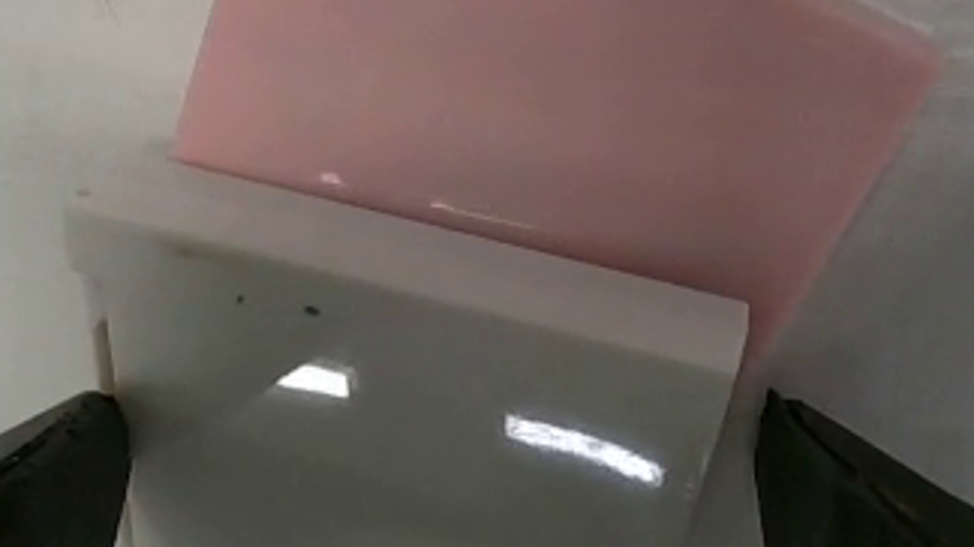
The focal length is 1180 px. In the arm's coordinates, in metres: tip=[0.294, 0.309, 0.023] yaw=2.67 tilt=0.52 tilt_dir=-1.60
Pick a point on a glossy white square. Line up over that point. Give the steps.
Glossy white square: at (425, 443)
Going straight down, the gripper lands at: (441, 428)
Gap right in the image ~ -0.001 m
Gap up in the image ~ 0.000 m
Image right, in the arm's axes = (cos(yaw), sin(yaw)) = (cos(2.67), sin(2.67)) = (-0.891, 0.454)
Image up, in the arm's axes = (-sin(yaw), cos(yaw)) = (-0.454, -0.891)
Move = gap right * image right + gap up * image up = -0.001 * (-0.891, 0.454) + 0.000 * (-0.454, -0.891) = (0.001, 0.000) m
New position = tip + move = (0.294, 0.309) + (0.001, 0.000) = (0.295, 0.309) m
Length of the move = sqrt(0.001**2 + 0.000**2) = 0.001 m
Lined up already (within 0.02 m)? 0.001 < 0.02, so yes
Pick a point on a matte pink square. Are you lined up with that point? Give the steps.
Matte pink square: at (461, 37)
Going straight down, the gripper lands at: (441, 428)
Gap right in the image ~ 0.002 m
Gap up in the image ~ 0.048 m
Image right, in the arm's axes = (cos(yaw), sin(yaw)) = (cos(2.67), sin(2.67)) = (-0.891, 0.454)
Image up, in the arm's axes = (-sin(yaw), cos(yaw)) = (-0.454, -0.891)
Move = gap right * image right + gap up * image up = 0.002 * (-0.891, 0.454) + 0.048 * (-0.454, -0.891) = (-0.024, -0.042) m
New position = tip + move = (0.294, 0.309) + (-0.024, -0.042) = (0.270, 0.267) m
Length of the move = sqrt((-0.024)**2 + (-0.042)**2) = 0.048 m
Lined up (within 0.02 m)? 0.048 >= 0.02, so no
